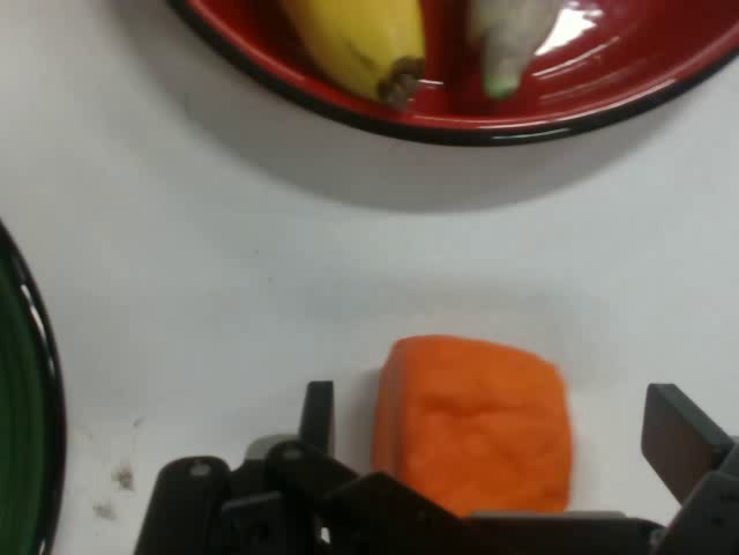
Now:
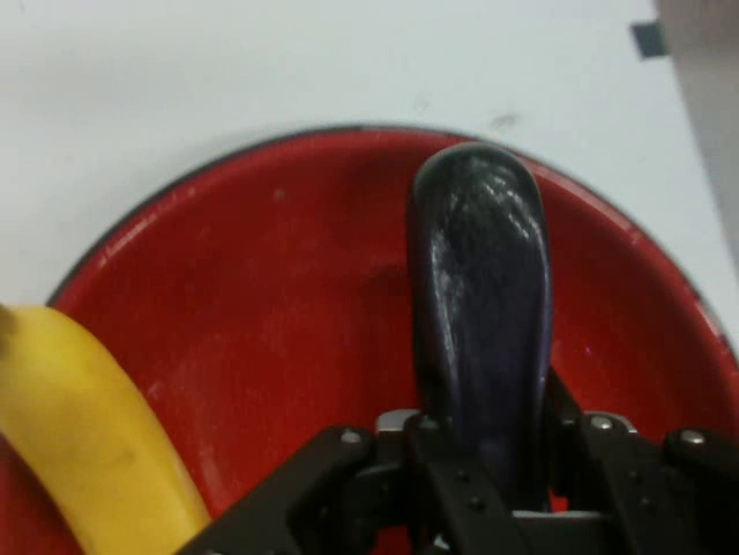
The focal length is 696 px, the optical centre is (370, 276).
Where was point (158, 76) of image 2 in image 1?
out of view
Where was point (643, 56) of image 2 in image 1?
out of view
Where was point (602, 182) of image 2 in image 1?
out of view
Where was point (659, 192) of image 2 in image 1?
out of view
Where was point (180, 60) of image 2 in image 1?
out of view
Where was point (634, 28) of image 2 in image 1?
out of view
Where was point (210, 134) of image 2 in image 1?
out of view
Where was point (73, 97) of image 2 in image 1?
out of view
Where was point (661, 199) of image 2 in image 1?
out of view
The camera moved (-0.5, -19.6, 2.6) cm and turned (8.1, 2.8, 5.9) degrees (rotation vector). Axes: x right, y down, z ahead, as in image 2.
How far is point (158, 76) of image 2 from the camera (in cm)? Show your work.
In image 1: out of view, so can't triangulate
Depth by eye: about 28.2 cm
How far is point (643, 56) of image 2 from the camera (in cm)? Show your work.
In image 1: out of view, so can't triangulate
Depth by eye: about 29.9 cm
